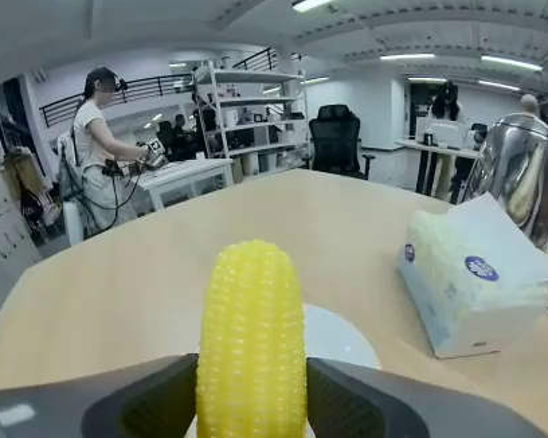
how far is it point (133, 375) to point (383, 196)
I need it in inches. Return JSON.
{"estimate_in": 21.2}
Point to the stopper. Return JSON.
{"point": null}
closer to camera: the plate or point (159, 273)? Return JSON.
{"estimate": "plate"}
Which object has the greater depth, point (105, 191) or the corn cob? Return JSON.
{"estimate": "point (105, 191)"}
